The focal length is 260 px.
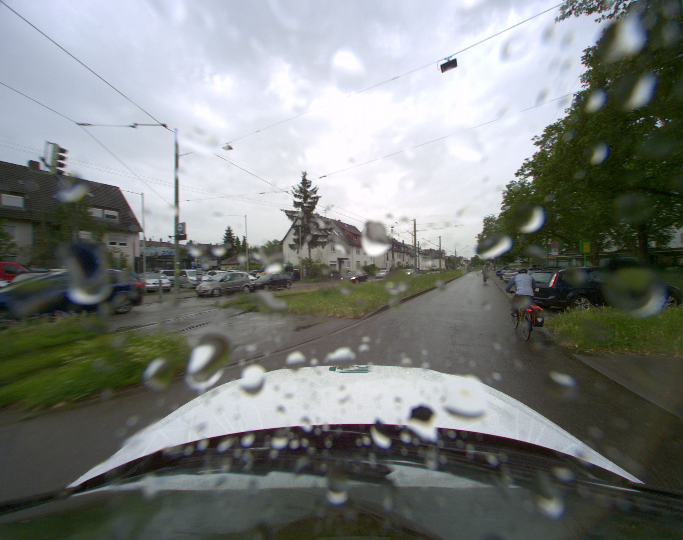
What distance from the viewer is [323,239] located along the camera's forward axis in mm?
37432

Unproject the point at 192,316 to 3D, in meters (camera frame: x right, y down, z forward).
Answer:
(-5.22, 1.60, 8.67)

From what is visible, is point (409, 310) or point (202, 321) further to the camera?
point (409, 310)

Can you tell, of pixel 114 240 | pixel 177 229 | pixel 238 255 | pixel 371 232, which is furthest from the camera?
pixel 371 232

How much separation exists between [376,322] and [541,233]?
136 feet

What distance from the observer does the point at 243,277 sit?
60.7ft

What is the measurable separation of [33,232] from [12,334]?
29.5 meters

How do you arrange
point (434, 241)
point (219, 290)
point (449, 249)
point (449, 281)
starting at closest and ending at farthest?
point (219, 290) < point (449, 281) < point (434, 241) < point (449, 249)

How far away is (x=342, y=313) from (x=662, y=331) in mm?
7100

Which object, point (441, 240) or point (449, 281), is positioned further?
point (441, 240)

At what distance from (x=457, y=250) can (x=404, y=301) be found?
202 feet

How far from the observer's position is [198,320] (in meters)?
7.87

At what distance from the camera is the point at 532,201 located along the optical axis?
25.3m

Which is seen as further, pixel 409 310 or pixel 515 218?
pixel 515 218

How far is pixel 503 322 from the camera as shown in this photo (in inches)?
293

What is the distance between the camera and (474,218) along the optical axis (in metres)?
38.4

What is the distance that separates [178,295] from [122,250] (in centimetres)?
2309

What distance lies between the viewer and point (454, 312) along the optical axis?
28.9ft

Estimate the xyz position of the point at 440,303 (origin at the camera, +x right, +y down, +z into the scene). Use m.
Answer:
(3.95, 1.46, 10.76)

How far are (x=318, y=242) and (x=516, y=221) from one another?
25369 millimetres

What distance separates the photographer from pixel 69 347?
16.3 ft

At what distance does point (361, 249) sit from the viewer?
2155 inches

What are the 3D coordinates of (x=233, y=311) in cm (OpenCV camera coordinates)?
(-420, 158, 949)
